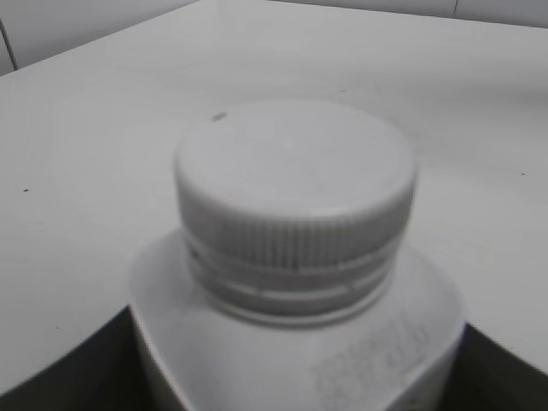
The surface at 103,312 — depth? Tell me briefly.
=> The depth of the surface at 103,312 is 17.7 centimetres.
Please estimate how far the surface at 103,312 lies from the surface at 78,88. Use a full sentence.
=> Measured point to point, the surface at 103,312 and the surface at 78,88 are 25.0 centimetres apart.
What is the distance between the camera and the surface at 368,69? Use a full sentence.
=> From where the picture was taken, the surface at 368,69 is about 40.2 centimetres away.
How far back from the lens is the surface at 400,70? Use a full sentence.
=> The surface at 400,70 has a depth from the camera of 40.2 centimetres.
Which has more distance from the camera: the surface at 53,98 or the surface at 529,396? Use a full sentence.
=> Of the surface at 529,396 and the surface at 53,98, the one farther from the camera is the surface at 53,98.
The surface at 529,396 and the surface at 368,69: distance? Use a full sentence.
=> Measured point to point, the surface at 529,396 and the surface at 368,69 are 36.9 centimetres apart.
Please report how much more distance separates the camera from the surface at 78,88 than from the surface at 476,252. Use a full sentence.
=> Seen from the camera, the surface at 78,88 lies further off than the surface at 476,252 by about 15.4 centimetres.
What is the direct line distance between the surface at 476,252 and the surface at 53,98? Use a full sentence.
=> The surface at 53,98 lies at a distance from the surface at 476,252 of about 32.9 centimetres.
